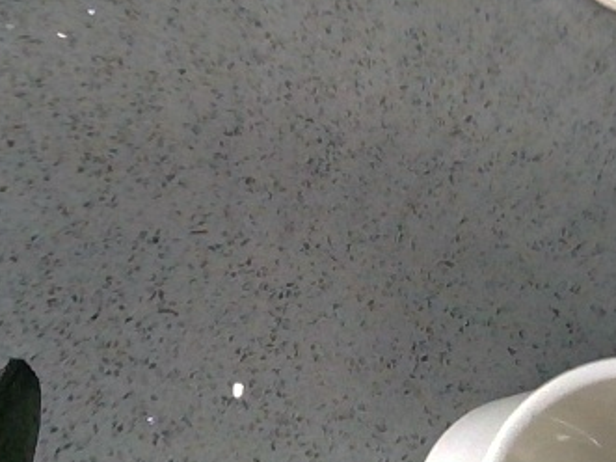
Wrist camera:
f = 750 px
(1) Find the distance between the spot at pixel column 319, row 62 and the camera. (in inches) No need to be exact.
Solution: 12 in
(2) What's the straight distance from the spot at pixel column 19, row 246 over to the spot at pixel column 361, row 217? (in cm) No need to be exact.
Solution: 13 cm
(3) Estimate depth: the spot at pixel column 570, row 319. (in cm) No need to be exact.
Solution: 28 cm
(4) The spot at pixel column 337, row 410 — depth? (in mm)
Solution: 258 mm
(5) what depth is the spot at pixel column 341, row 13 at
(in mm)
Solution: 309 mm
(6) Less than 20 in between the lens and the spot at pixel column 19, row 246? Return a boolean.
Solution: true
